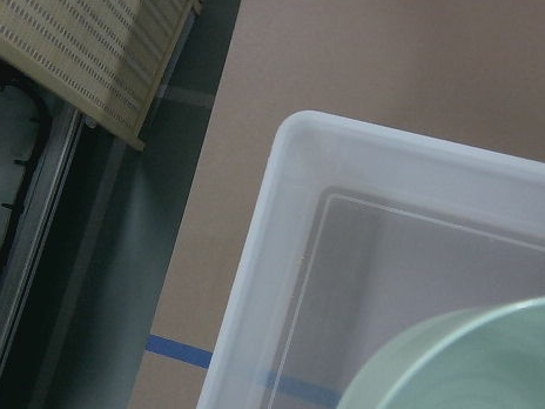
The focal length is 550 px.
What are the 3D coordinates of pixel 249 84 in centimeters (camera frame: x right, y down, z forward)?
(-1.5, -8.0, 36.4)

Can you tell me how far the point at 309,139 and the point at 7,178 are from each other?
1.182m

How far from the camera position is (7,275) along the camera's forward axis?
3.997 feet

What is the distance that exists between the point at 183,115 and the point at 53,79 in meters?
0.415

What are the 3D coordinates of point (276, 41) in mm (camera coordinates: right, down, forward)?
(3, -109, 366)

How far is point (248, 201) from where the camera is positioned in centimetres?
34.9

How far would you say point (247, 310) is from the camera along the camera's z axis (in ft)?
0.828

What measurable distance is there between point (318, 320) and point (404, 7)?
0.208 metres

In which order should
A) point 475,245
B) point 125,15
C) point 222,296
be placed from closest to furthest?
point 475,245, point 222,296, point 125,15

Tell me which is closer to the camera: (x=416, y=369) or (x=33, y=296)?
(x=416, y=369)

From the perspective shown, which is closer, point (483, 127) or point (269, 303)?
point (269, 303)

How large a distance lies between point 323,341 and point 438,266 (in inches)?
3.18

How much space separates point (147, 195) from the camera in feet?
4.296

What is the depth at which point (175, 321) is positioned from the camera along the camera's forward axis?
1.123 feet

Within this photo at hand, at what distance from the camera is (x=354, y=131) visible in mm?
242

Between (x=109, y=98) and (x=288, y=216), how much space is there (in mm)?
956

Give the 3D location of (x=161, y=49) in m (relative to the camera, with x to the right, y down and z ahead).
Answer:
(-0.259, -0.361, 1.283)

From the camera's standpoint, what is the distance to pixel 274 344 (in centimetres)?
32.4

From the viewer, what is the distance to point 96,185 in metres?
1.333

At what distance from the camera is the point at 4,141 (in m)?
1.281

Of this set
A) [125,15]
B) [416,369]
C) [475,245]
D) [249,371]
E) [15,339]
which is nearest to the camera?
[416,369]

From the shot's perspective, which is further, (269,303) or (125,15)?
(125,15)

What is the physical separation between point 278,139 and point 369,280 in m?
0.122
